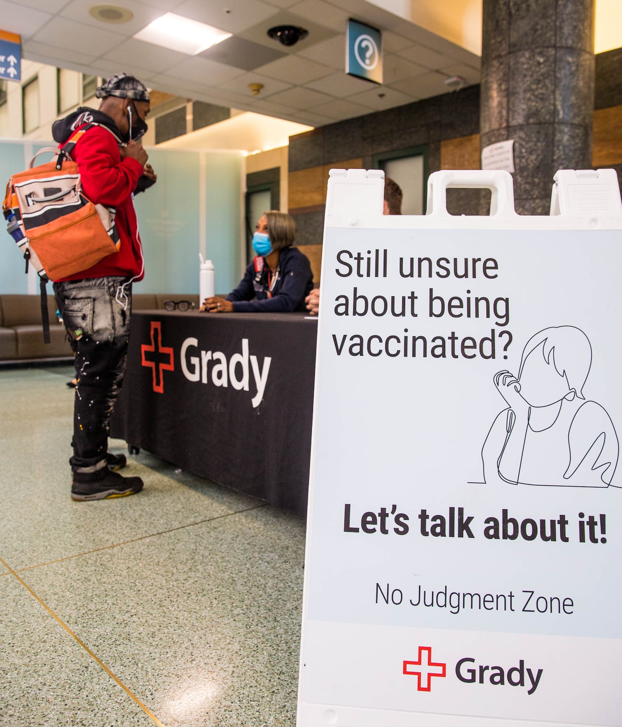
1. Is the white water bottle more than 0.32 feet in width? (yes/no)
No
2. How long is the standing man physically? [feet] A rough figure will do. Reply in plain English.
Best guess, 6 feet.
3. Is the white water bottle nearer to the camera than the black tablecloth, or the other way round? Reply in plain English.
the black tablecloth
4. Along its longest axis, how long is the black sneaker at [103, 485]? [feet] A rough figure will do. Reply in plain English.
About 1 foot.
